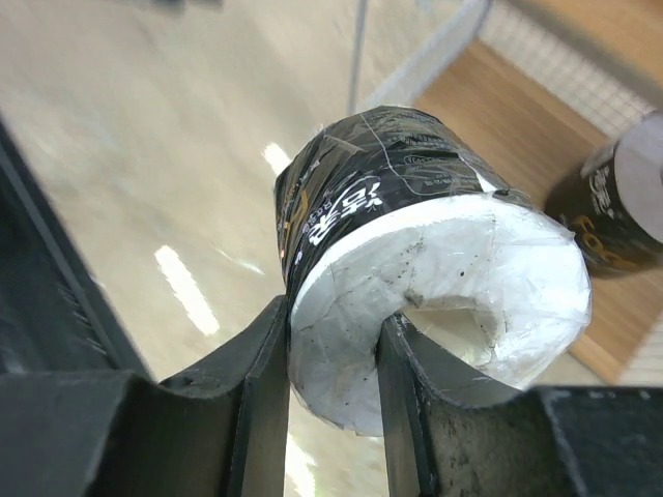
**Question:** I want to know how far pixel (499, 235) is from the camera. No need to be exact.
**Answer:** 4 inches

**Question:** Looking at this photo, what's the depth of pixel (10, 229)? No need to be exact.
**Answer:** 14 inches

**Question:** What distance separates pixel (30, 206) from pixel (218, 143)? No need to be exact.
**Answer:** 7 inches

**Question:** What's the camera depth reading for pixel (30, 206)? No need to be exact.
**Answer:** 14 inches

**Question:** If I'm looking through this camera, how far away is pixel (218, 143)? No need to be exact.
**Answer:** 15 inches

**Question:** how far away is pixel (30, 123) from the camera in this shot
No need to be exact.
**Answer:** 15 inches

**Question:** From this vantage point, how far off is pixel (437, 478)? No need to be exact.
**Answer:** 3 inches

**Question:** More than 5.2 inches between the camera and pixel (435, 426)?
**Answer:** No

